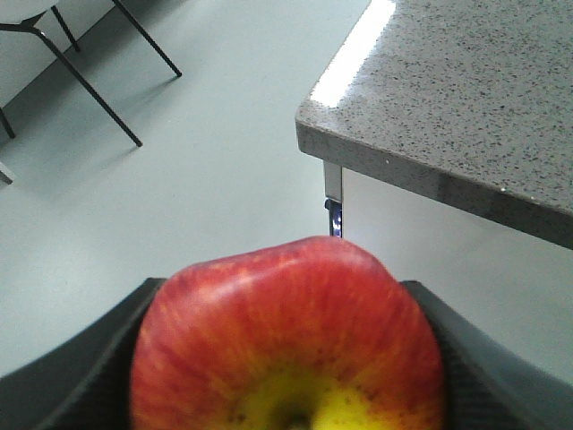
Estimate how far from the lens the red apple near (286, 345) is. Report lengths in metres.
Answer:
That's 0.085 metres.
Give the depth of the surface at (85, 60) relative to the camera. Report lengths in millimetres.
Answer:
It's roughly 1806 millimetres from the lens.
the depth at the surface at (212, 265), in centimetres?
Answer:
Depth: 9.6 centimetres.
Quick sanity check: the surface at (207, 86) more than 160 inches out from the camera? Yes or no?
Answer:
no
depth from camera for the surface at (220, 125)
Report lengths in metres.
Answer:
It's roughly 1.537 metres from the lens.
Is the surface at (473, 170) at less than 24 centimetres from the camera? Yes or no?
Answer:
no
